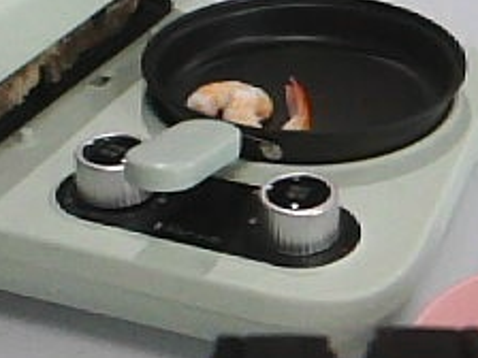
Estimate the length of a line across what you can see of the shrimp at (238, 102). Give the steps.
True size: about 4.0 cm
Endpoints: (195, 91), (272, 111)
Size in the image = sqrt((272 - 195)^2 + (111 - 91)^2) = 80 px
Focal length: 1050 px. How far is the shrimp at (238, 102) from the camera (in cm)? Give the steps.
Distance = focal length * true size / size in the image = 1050 * 4.0 / 80 = 52.5 cm
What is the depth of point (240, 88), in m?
0.505
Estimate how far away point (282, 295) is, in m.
0.391
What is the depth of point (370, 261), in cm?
40.8
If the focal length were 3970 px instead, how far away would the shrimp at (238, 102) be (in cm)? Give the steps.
Distance = focal length * true size / size in the image = 3970 * 4.0 / 80 = 198.5 cm
